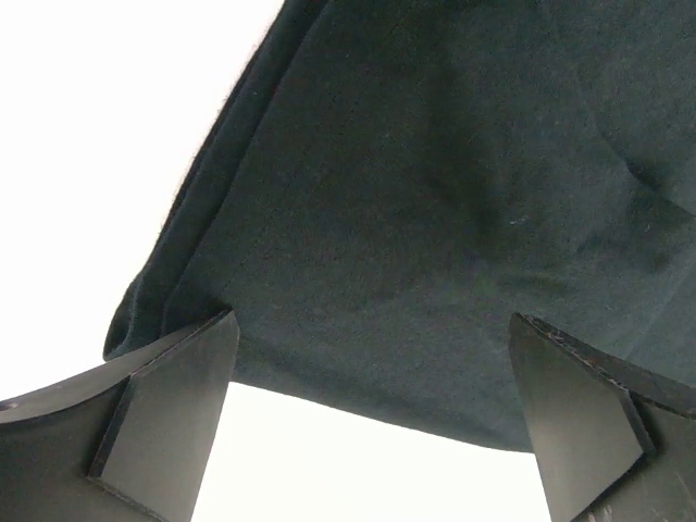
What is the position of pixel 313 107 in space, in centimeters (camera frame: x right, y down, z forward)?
(-0.8, -3.9, 12.0)

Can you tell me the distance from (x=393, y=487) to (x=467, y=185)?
180 mm

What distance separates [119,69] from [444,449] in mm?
214

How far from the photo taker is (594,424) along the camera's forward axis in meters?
0.088

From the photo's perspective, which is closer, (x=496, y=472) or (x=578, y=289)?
(x=578, y=289)

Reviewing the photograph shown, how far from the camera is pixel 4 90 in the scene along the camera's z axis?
104 mm

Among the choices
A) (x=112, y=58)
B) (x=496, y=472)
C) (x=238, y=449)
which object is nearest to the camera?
(x=112, y=58)

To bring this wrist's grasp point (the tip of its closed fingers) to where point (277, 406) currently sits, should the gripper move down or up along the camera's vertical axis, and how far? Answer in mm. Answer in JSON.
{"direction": "down", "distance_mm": 38}

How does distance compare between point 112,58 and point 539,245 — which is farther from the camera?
point 539,245

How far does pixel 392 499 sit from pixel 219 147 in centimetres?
21.8

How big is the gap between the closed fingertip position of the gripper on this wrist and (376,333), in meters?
0.019

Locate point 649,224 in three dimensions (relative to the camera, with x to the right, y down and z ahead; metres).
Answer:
(0.115, -0.014, 0.170)

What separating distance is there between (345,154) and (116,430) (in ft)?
0.277

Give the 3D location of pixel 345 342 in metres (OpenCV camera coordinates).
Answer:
(-0.001, 0.029, 0.166)

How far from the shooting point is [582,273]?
0.565 ft

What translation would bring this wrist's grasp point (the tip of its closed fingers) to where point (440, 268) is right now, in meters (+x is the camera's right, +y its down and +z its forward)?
(0.025, -0.016, 0.008)

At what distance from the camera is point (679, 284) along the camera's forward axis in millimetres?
190

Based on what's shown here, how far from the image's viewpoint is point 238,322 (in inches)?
6.01

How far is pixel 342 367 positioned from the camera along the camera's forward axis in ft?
0.575

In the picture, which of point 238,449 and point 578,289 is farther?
point 238,449

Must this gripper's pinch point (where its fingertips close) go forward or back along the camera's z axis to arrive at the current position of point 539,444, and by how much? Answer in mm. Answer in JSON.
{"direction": "back", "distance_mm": 31}

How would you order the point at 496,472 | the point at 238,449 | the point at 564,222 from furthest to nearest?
the point at 496,472
the point at 238,449
the point at 564,222

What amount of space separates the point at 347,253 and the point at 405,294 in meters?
0.026

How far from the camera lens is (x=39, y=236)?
0.411 feet

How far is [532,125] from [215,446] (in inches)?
6.59

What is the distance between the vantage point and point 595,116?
14.2 centimetres

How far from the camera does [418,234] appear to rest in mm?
150
